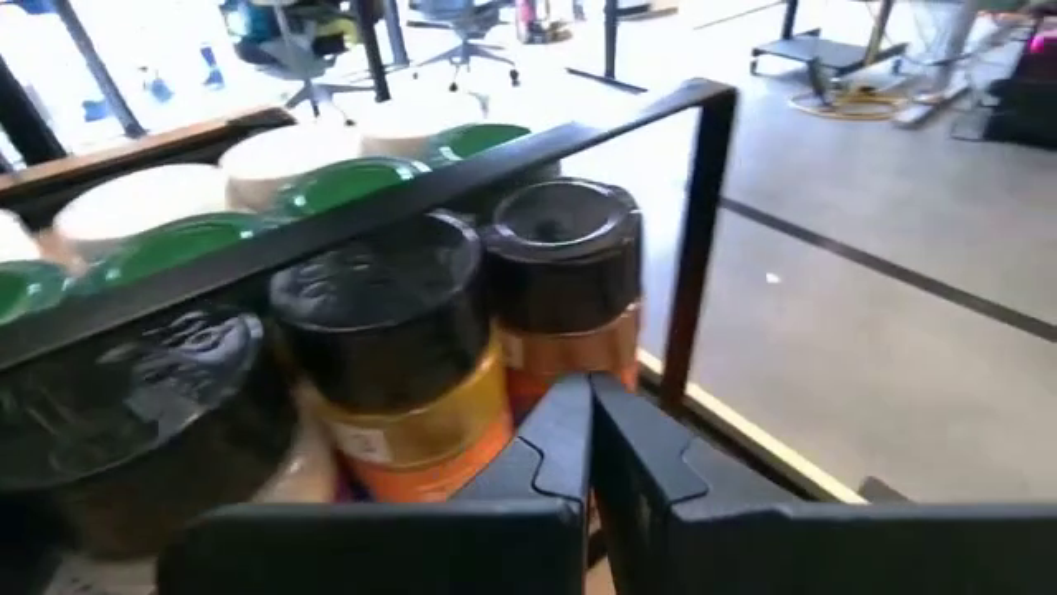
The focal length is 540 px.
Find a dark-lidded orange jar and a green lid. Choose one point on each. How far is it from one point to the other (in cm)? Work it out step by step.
Dark-lidded orange jar: pixel (380, 308), depth ~ 10.6 cm
Green lid: pixel (347, 180), depth ~ 15.1 cm
Gap in the image plane ~ 4.2 cm
Depth gap = 15.1 - 10.6 = 4.5 cm
Straight-line distance = sqrt(gap in the image plane**2 + depth gap**2) = sqrt(4.2**2 + 4.5**2) = 6.2 cm
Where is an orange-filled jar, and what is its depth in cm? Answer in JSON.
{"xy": [564, 233], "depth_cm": 13.2}
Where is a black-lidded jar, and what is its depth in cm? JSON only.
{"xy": [149, 418], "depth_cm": 8.9}
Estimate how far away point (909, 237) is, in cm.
172.1
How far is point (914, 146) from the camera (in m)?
2.218
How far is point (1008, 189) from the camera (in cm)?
191.5
